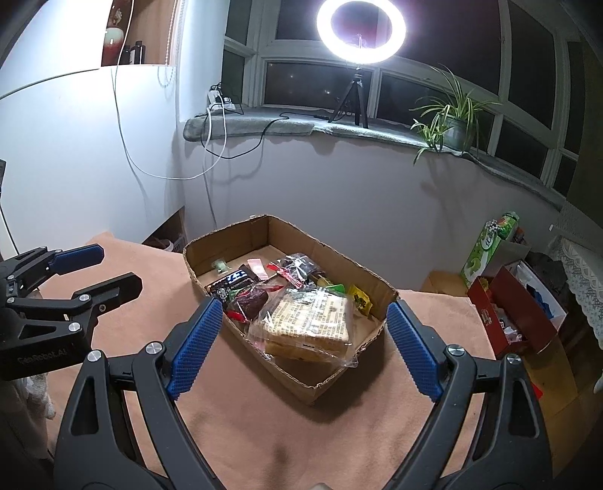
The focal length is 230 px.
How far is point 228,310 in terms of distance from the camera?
0.263 metres

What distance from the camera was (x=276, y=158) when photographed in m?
0.661

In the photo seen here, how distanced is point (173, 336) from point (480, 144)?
68.99 inches

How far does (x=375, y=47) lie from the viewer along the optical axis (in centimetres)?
48.5

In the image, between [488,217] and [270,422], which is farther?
[488,217]

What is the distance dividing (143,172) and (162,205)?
0.560 ft

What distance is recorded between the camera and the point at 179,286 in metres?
0.315

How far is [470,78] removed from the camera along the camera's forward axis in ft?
2.956

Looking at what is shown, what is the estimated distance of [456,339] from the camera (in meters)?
0.266

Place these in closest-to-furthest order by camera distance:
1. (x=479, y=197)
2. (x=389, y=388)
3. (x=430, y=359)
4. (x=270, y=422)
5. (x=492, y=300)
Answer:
1. (x=430, y=359)
2. (x=270, y=422)
3. (x=389, y=388)
4. (x=492, y=300)
5. (x=479, y=197)

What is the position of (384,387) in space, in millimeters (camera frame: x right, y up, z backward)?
(94, -174, -216)

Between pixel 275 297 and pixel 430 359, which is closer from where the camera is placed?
pixel 430 359

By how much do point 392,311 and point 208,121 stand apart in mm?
727

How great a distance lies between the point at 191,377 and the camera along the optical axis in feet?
0.230

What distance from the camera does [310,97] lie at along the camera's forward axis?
1217 mm

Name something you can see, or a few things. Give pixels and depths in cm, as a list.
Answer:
- cardboard box (301, 384): 16.2 cm
- wrapped snacks (309, 320): 20.9 cm

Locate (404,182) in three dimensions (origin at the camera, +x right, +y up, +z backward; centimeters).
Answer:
(30.2, 16.5, -63.4)

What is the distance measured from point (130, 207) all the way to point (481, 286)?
1115mm
